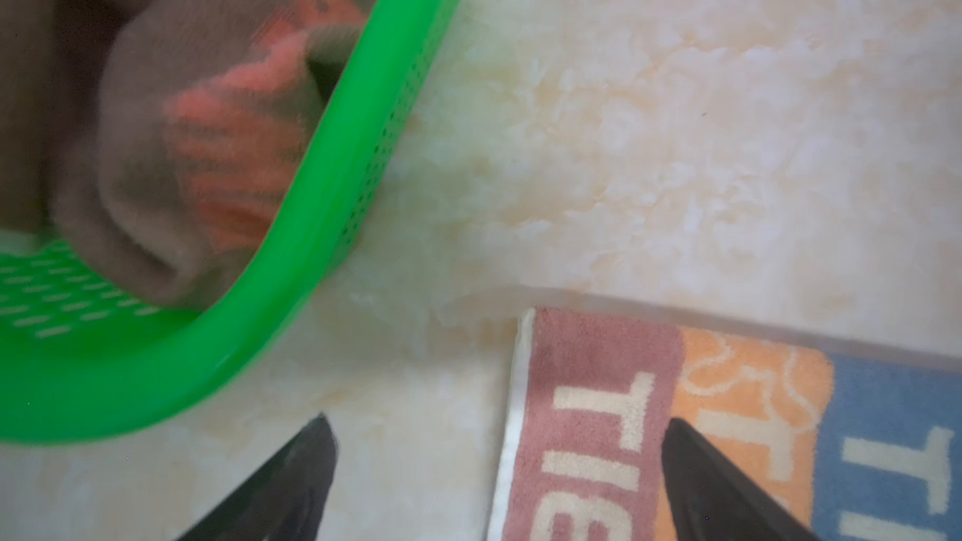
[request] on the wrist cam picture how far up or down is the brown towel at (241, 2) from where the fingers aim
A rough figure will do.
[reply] 10 cm up relative to the gripper axis.
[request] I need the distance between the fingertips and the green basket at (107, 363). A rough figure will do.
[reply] 10 cm from the fingertips.
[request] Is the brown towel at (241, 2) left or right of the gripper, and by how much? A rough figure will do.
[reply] 9 cm left or so.
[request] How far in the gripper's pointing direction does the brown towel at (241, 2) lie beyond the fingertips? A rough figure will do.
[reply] Estimated 9 cm.
